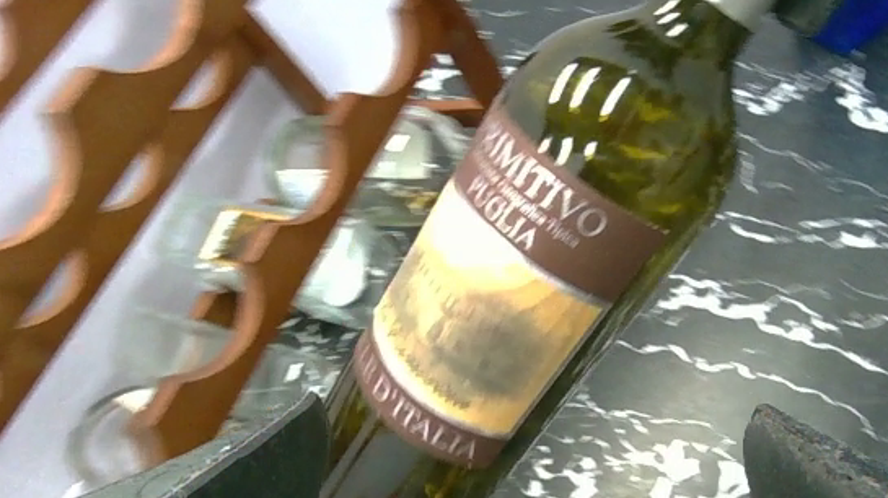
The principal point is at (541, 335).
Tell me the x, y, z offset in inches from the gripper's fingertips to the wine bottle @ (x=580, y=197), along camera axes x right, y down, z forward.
(0.5, -2.1, 1.4)

